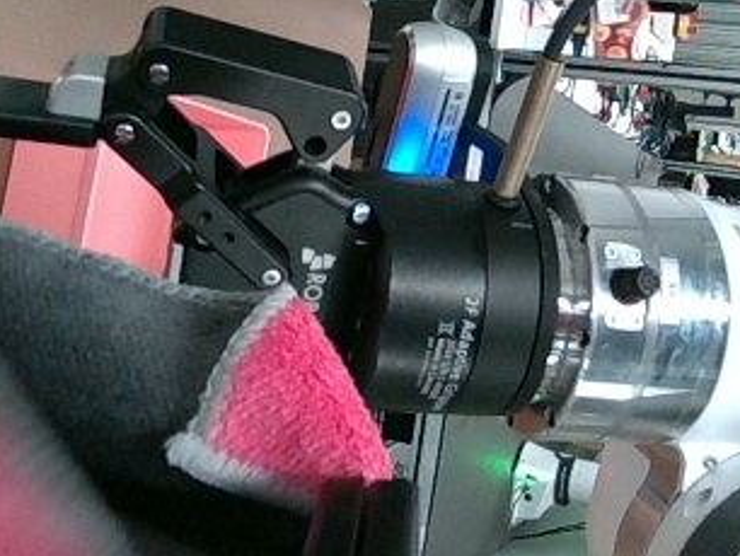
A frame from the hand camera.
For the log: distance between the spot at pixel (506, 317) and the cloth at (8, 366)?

0.175 m

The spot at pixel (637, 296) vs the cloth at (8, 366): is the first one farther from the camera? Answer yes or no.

yes

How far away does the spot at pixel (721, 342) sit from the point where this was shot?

0.332 m

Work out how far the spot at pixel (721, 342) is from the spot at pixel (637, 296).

0.038 m

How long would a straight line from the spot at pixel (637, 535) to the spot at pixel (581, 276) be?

0.112 m

